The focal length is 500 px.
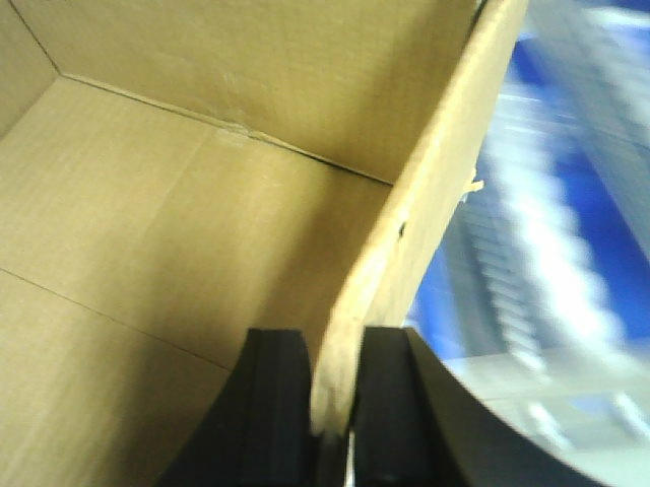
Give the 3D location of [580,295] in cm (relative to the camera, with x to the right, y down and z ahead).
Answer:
(16.5, 4.5, 32.7)

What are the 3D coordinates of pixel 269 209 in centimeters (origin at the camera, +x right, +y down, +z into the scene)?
(-3.6, -1.1, 32.5)

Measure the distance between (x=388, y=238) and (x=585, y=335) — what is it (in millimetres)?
257

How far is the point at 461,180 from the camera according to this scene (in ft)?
0.786

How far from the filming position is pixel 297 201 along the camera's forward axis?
32.7 cm

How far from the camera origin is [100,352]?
285 millimetres

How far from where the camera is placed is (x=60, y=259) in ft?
1.028

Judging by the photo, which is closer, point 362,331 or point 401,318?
point 362,331

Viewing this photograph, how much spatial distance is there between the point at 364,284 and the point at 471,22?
0.399ft

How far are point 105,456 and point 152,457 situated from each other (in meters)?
0.024

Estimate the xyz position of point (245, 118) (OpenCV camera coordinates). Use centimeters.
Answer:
(-5.3, -7.3, 33.7)

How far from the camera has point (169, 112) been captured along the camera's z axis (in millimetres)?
365

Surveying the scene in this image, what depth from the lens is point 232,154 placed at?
13.60 inches

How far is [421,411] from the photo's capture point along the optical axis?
0.268 feet

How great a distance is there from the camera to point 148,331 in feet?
0.954

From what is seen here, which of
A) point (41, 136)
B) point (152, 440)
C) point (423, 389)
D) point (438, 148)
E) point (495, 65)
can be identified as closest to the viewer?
point (423, 389)

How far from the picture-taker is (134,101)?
1.211 feet

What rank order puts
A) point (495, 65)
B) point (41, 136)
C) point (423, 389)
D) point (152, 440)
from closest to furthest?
1. point (423, 389)
2. point (495, 65)
3. point (152, 440)
4. point (41, 136)

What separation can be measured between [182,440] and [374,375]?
20.8 cm

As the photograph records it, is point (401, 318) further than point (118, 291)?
No

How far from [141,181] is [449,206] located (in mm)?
208
